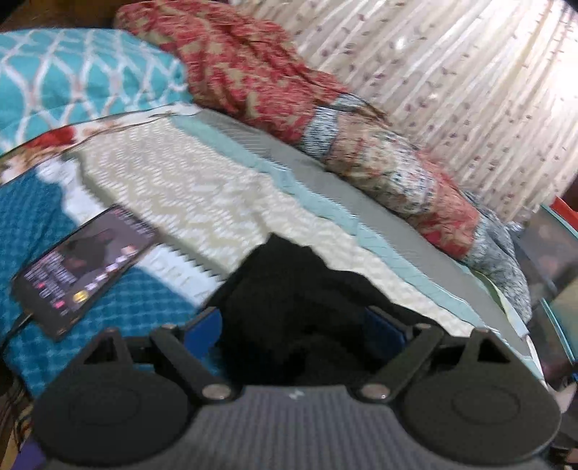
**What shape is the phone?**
The phone is a flat rectangle with rounded corners.

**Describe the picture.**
A black gripper is in front of a dark crumpled cloth on a bed with patterned bedding, with a phone to the left and a light curtain behind.

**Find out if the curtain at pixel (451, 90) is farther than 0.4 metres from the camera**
yes

